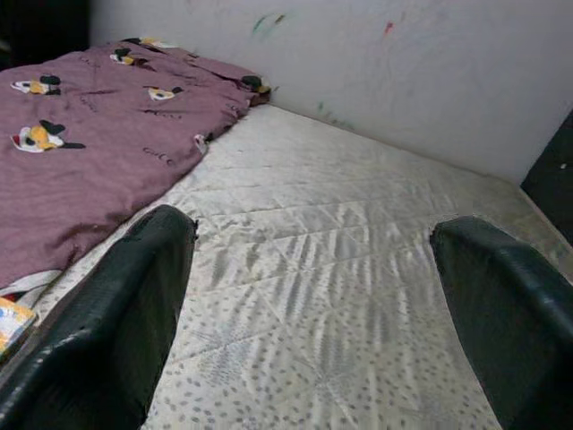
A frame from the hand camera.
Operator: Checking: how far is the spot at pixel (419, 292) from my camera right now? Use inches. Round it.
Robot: 28
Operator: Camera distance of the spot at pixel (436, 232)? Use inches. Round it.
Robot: 4
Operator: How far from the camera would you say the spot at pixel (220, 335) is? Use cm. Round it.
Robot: 50
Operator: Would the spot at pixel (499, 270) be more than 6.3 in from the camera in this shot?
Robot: no
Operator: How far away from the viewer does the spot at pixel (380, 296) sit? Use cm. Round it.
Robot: 66
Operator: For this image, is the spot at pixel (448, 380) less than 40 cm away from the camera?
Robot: no
